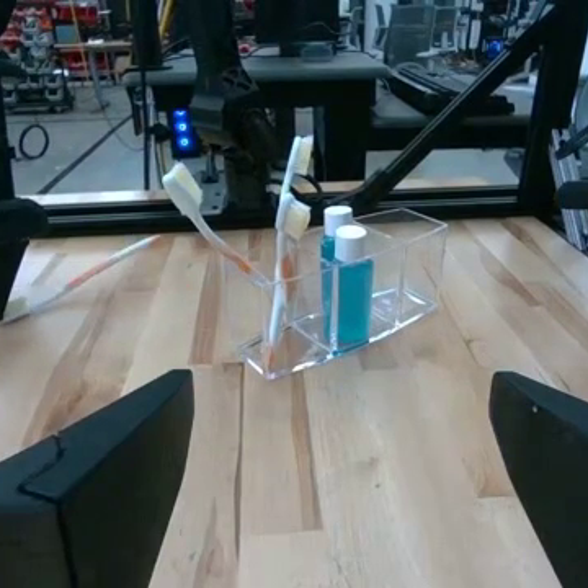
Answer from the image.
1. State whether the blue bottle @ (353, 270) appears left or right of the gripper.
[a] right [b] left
a
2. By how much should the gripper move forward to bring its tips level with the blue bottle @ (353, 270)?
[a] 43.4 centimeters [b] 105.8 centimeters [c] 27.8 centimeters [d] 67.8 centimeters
c
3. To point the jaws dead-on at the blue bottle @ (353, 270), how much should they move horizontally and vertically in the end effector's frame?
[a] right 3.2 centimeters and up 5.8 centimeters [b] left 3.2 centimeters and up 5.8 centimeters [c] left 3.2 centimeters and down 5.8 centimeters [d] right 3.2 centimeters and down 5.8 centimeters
d
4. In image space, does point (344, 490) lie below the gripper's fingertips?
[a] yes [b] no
a
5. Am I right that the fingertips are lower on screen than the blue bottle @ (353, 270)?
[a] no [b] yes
b
